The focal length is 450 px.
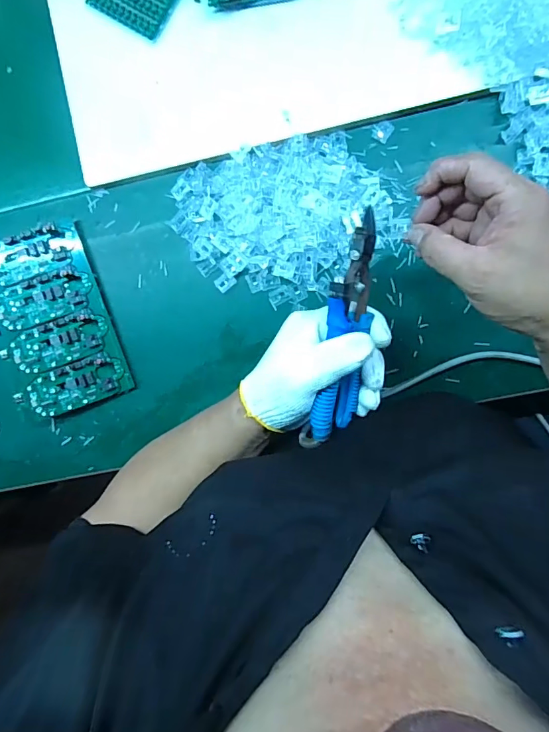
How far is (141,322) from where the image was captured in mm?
470

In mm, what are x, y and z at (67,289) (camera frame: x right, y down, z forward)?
(-212, -80, 458)

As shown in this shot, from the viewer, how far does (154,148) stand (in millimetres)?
441

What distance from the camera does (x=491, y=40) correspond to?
382mm

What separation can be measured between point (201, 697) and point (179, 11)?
549 millimetres

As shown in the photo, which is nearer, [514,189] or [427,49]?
[514,189]

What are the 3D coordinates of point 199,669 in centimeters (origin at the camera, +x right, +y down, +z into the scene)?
(-3.3, 13.1, 20.5)

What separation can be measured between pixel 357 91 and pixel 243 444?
0.359 metres

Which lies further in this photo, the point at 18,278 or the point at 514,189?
the point at 18,278

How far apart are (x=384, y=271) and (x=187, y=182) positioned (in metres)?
0.220

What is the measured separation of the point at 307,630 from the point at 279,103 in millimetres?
434

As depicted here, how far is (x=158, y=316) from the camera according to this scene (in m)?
0.470

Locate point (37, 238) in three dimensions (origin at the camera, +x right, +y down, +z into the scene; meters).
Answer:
(-0.242, -0.131, 0.451)

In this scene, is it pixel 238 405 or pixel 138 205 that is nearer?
pixel 238 405

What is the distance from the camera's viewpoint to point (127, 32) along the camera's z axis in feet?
1.415

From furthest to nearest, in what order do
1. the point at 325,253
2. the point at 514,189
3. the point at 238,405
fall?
1. the point at 325,253
2. the point at 238,405
3. the point at 514,189

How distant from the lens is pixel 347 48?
419 mm

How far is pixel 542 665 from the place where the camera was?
18.7 centimetres

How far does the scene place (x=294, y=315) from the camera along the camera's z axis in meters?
0.392

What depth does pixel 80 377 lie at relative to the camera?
1.512 ft

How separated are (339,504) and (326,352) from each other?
0.374 feet

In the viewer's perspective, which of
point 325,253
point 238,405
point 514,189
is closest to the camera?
point 514,189

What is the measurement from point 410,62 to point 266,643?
0.486m
